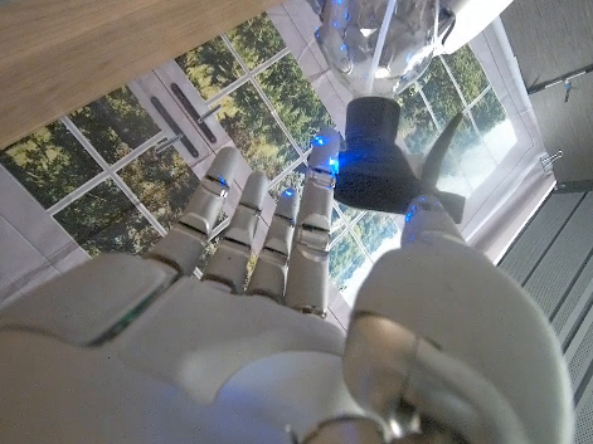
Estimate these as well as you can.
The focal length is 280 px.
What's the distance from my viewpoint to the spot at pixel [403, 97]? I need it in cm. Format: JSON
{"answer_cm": 75}
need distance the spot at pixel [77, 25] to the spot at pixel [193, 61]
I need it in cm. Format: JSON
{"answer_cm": 24}
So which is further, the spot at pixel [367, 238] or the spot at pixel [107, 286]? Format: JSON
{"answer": "spot at pixel [367, 238]"}
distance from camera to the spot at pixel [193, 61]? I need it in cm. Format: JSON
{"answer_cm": 58}
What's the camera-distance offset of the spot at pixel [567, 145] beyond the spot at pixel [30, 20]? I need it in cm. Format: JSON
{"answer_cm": 144}
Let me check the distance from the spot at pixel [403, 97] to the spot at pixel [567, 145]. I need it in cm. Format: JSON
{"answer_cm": 177}
